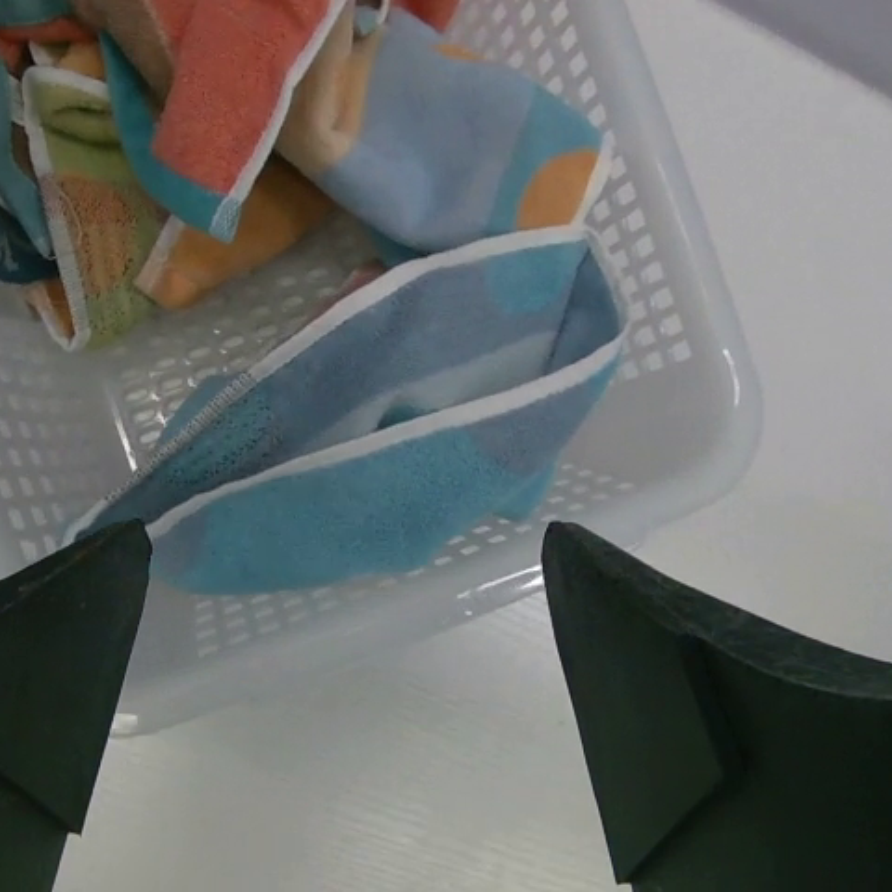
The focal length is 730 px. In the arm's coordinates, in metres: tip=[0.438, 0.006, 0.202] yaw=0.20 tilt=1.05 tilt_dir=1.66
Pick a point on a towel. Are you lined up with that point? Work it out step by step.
Towel: pixel (415, 417)
Where the gripper would land if lowered vertically: (306, 546)
Error right in the image ~ 0.034 m
Error up in the image ~ 0.040 m
Image right, in the arm's axes = (cos(yaw), sin(yaw)) = (cos(0.20), sin(0.20)) = (0.980, 0.199)
Image up, in the arm's axes = (-sin(yaw), cos(yaw)) = (-0.199, 0.980)
Move = error right * image right + error up * image up = 0.034 * (0.980, 0.199) + 0.040 * (-0.199, 0.980) = (0.025, 0.046) m
New position = tip + move = (0.438, 0.006) + (0.025, 0.046) = (0.463, 0.052) m
Length of the move = sqrt(0.025**2 + 0.046**2) = 0.052 m
Lined up (within 0.02 m)? 0.052 >= 0.02, so no
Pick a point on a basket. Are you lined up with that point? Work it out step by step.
Basket: pixel (30, 428)
Where the gripper would land if lowered vertically: (306, 546)
Error right in the image ~ -0.092 m
Error up in the image ~ 0.041 m
Image right, in the arm's axes = (cos(yaw), sin(yaw)) = (cos(0.20), sin(0.20)) = (0.980, 0.199)
Image up, in the arm's axes = (-sin(yaw), cos(yaw)) = (-0.199, 0.980)
Move = error right * image right + error up * image up = -0.092 * (0.980, 0.199) + 0.041 * (-0.199, 0.980) = (-0.098, 0.022) m
New position = tip + move = (0.438, 0.006) + (-0.098, 0.022) = (0.340, 0.028) m
Length of the move = sqrt((-0.098)**2 + 0.022**2) = 0.100 m
Lined up (within 0.02 m)? 0.100 >= 0.02, so no
